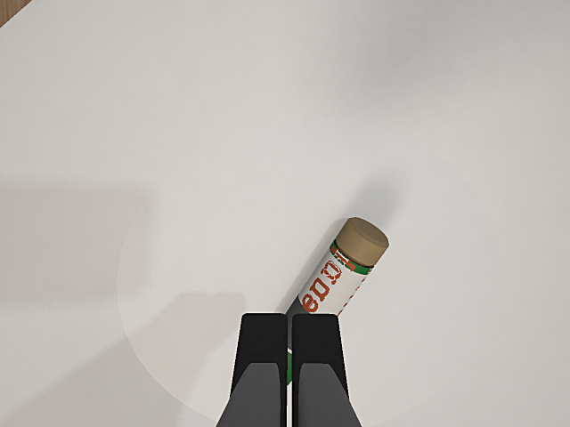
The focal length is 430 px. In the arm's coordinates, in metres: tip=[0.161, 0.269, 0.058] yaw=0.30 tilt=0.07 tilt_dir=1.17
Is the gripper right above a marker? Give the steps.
Marker: at (338, 273)
Going straight down, the gripper lands at: (284, 240)
Gap right in the picture: about 0.015 m
Gap up in the picture: about -0.003 m
Picture right, in the arm's axes = (cos(yaw), sin(yaw)) = (cos(0.30), sin(0.30)) = (0.955, 0.296)
Picture up, in the arm's axes = (-sin(yaw), cos(yaw)) = (-0.296, 0.955)
Move = gap right * picture right + gap up * picture up = 0.015 * (0.955, 0.296) + (-0.003) * (-0.296, 0.955) = (0.015, 0.002) m
New position = tip + move = (0.161, 0.269) + (0.015, 0.002) = (0.176, 0.271) m
Length of the move = sqrt(0.015^2 + 0.002^2) = 0.015 m
Lined up (within 0.02 m)? 0.015 < 0.02, so yes
